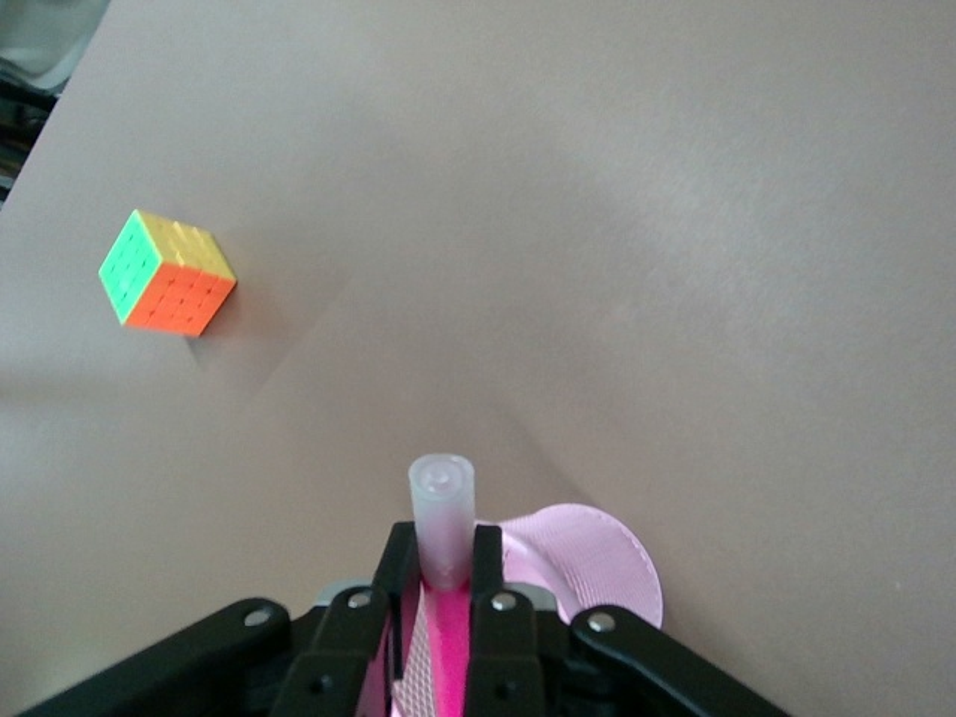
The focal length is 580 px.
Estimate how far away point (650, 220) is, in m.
0.274
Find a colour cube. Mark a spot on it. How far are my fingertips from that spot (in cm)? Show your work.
Where the fingertips would meet: at (445, 583), depth ≈ 16.4 cm
Colour cube: at (168, 277), depth ≈ 39.3 cm
Ahead = object depth − fingertip depth = 39.3 − 16.4 = 22.9 cm
Right of the fingertips ≈ -20.4 cm
Down from the fingertips ≈ -12.2 cm
Total distance = √(ahead² + right² + down²) = √(22.9² + (-20.4)² + (-12.2)²) = 33.0 cm
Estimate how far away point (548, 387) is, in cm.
29.3
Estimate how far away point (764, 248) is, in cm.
24.8
